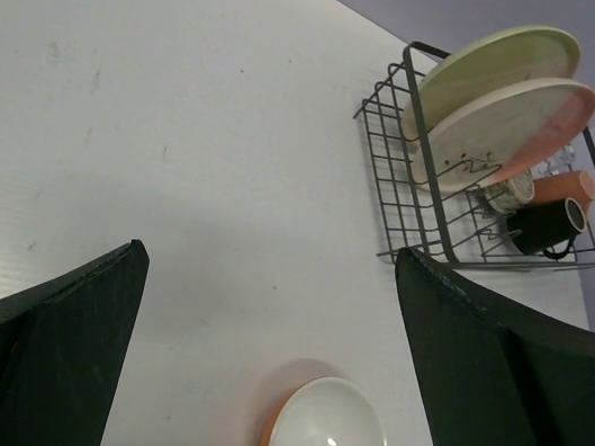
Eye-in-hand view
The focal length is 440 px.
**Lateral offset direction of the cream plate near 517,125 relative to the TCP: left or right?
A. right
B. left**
A

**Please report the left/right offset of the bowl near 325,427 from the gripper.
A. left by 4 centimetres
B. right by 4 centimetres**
B

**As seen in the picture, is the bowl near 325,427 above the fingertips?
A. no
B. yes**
A

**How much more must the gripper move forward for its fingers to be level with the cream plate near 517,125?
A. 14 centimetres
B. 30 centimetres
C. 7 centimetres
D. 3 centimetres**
B

